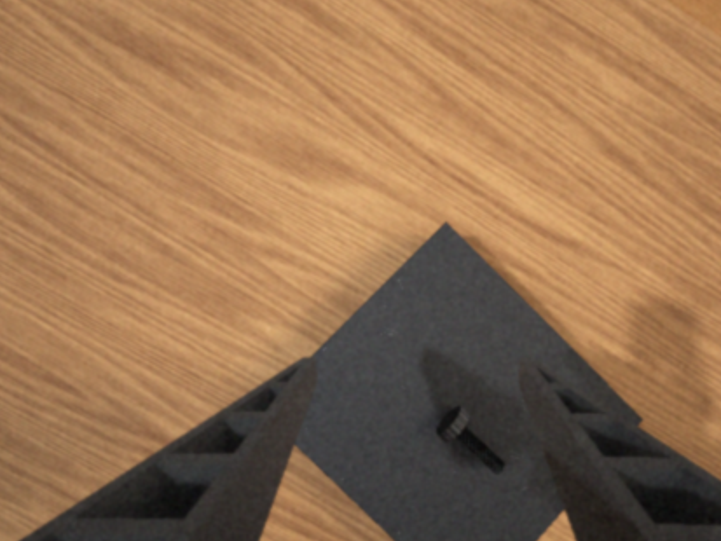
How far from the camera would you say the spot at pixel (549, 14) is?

approx. 0.287 metres

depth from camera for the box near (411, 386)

approx. 0.224 metres

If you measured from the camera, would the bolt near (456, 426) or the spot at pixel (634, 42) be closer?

the bolt near (456, 426)

